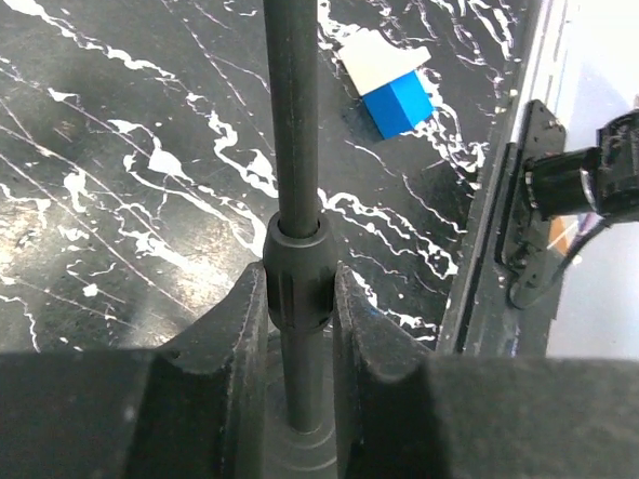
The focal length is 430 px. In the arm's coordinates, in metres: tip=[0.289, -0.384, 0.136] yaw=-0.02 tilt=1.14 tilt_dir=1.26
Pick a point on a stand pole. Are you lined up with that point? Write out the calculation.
Stand pole: pixel (291, 90)
Going straight down, the gripper lands at: (194, 283)
Error right in the image ≈ -0.035 m (measured in the arm's xy plane; from this camera angle, the point appears right of the landing spot)
Error up in the image ≈ 0.037 m
Image right, in the arm's axes = (cos(yaw), sin(yaw)) = (cos(-0.02), sin(-0.02)) = (1.000, -0.020)
Image up, in the arm's axes = (-sin(yaw), cos(yaw)) = (0.020, 1.000)
Move = error right × image right + error up × image up = -0.035 × (1.000, -0.020) + 0.037 × (0.020, 1.000) = (-0.034, 0.038) m
New position = tip + move = (0.289, -0.384) + (-0.034, 0.038) = (0.255, -0.346) m
Length of the move = √((-0.034)² + 0.038²) = 0.051 m
Lined up (within 0.02 m)? 0.051 ≥ 0.02, so no
